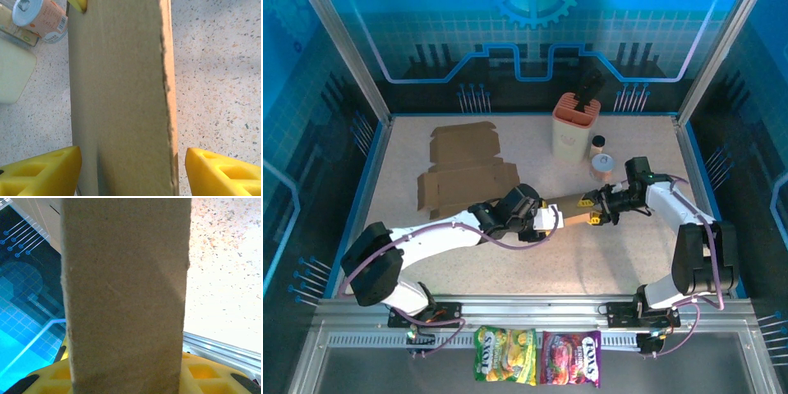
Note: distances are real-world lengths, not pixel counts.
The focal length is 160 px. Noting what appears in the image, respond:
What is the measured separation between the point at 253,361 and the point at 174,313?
0.987ft

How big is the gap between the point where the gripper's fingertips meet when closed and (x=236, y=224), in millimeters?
124

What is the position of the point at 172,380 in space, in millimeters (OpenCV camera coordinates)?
(16, 33, 62)

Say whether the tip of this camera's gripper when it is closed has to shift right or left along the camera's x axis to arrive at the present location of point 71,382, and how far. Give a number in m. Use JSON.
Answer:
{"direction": "left", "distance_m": 0.023}

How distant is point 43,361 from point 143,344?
33.38 inches

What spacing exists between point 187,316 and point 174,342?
0.874 feet

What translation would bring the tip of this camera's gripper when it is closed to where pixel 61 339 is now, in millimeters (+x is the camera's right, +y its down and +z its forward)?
(-339, 168, 676)

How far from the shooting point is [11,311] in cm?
69.2

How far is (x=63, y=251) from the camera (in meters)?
0.048

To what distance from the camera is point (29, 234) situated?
2.346 ft

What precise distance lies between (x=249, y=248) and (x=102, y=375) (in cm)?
14.6

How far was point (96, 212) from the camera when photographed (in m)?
0.048

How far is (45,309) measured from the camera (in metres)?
0.741

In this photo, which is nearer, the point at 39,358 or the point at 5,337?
the point at 5,337

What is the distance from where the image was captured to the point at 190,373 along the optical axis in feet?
0.208

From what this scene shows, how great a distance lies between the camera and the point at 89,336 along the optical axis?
5.2cm

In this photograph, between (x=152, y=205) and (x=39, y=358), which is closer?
(x=152, y=205)

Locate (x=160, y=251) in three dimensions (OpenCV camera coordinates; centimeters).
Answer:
(1.0, -1.6, 5.4)

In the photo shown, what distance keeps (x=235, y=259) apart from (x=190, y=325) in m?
0.211

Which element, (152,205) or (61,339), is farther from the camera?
(61,339)

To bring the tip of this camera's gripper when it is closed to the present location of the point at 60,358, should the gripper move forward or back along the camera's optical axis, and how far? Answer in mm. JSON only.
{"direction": "forward", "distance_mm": 85}

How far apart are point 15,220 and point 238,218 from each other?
870 millimetres

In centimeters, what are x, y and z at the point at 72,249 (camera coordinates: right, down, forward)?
(-1.8, -1.5, 4.8)

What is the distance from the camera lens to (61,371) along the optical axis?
69 millimetres

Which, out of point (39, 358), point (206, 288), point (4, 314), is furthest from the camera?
point (39, 358)

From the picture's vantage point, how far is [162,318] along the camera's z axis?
0.058 m

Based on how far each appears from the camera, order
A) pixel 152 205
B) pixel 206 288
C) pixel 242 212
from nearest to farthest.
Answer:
1. pixel 152 205
2. pixel 242 212
3. pixel 206 288
